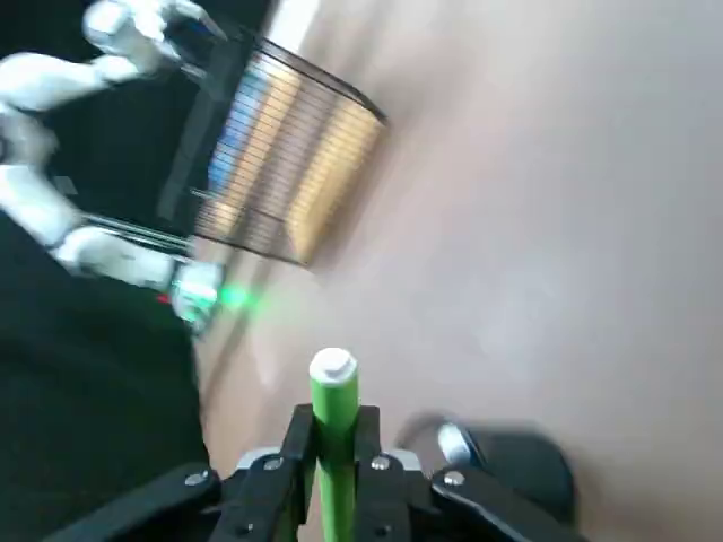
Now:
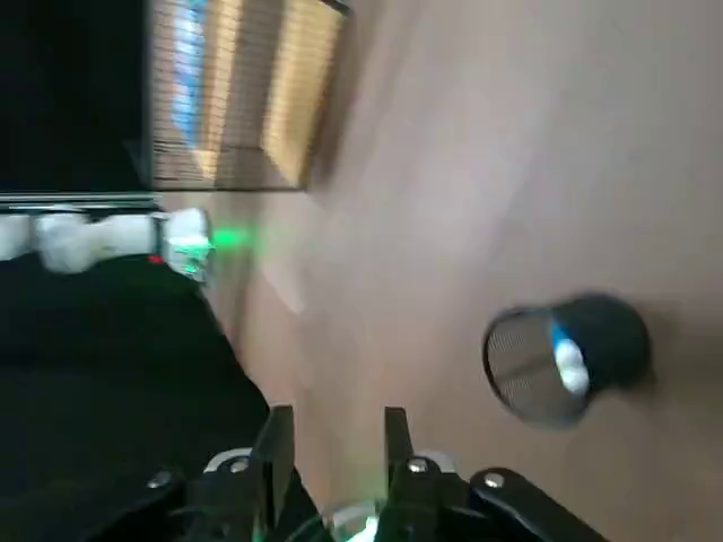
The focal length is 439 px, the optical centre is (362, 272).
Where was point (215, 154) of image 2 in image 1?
[234, 210]
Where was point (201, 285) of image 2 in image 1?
[195, 335]
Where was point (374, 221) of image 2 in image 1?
[356, 309]
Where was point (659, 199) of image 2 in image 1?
[606, 343]
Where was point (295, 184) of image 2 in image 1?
[302, 259]
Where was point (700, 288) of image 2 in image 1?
[632, 447]
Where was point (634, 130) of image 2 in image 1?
[594, 271]
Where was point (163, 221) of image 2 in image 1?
[182, 265]
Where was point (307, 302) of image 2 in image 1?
[278, 374]
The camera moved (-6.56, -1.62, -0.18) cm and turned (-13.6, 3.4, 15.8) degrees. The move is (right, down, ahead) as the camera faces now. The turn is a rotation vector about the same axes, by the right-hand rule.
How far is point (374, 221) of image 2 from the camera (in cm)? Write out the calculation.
Same point in image 1: (356, 309)
Lens distortion: small
With the camera's turn undone = (356, 309) rotated by (13.6, -3.4, -15.8) degrees = (326, 209)
Parallax in x = 326 - 374 = -48 px
Pixels from centre = 326 - 362 = -36 px
Depth = (focal length * move right - pixels from centre * move ahead) / parallax = (439 * (-6.56) - (-36) * (-0.18)) / (-48) = (-2879.84 - 6.48) / (-48) = -2886.32 / (-48) = 60.1 cm
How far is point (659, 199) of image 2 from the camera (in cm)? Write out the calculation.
Same point in image 1: (606, 343)
Lens distortion: small
With the camera's turn undone = (606, 343) rotated by (13.6, -3.4, -15.8) degrees = (570, 175)
Parallax in x = 570 - 659 = -89 px
Pixels from centre = 570 - 362 = 208 px
Depth = (focal length * move right - pixels from centre * move ahead) / parallax = (439 * (-6.56) - 208 * (-0.18)) / (-89) = (-2879.84 - (-37.44)) / (-89) = -2842.4 / (-89) = 31.9 cm
